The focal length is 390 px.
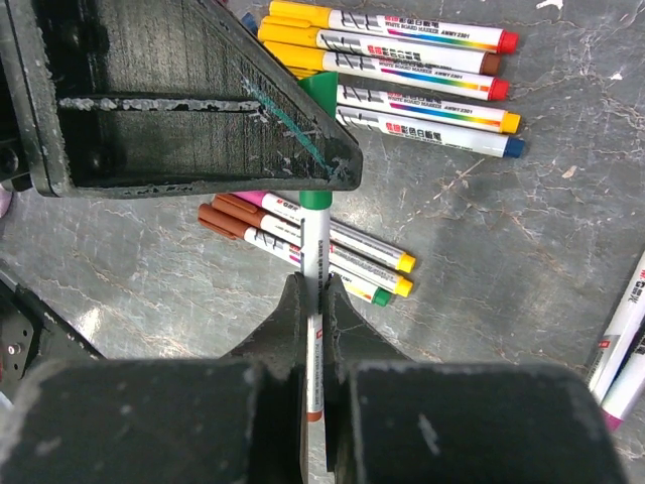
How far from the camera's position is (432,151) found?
21.1 cm

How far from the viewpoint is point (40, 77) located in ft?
0.28

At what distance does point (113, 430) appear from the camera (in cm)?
3.1

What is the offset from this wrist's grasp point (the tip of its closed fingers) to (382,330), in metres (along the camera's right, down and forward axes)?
(0.037, 0.034, 0.082)

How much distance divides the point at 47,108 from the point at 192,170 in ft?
0.12

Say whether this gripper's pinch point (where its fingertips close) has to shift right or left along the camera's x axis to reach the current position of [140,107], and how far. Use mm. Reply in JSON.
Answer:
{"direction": "left", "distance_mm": 43}

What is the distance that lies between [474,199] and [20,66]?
18.9 cm

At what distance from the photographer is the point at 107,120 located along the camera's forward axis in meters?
0.10

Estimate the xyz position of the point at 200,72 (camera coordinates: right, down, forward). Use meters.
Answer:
(-0.032, -0.044, 0.101)

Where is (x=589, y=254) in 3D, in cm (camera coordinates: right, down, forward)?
(12.7, 0.5, 18.6)

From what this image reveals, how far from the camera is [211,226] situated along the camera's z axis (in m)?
0.27

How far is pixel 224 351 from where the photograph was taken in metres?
0.28

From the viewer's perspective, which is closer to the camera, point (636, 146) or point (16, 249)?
point (636, 146)

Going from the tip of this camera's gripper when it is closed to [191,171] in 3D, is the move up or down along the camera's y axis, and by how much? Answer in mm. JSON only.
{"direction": "up", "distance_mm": 37}

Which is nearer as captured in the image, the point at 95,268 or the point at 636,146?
the point at 636,146

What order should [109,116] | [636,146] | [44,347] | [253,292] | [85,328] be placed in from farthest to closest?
[44,347] > [85,328] > [253,292] > [636,146] > [109,116]

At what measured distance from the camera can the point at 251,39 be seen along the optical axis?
0.10 meters

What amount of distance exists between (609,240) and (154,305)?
296 millimetres

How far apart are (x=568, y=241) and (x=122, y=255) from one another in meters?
0.31

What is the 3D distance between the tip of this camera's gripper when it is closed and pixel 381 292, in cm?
8.1

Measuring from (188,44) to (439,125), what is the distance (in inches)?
5.41

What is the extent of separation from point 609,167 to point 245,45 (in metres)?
0.17

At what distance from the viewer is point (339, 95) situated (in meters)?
0.22

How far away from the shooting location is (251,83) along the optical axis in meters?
0.10

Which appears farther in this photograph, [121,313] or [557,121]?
[121,313]

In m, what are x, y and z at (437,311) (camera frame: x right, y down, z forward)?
(0.064, 0.037, 0.217)

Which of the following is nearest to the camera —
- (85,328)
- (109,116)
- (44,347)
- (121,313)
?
(109,116)
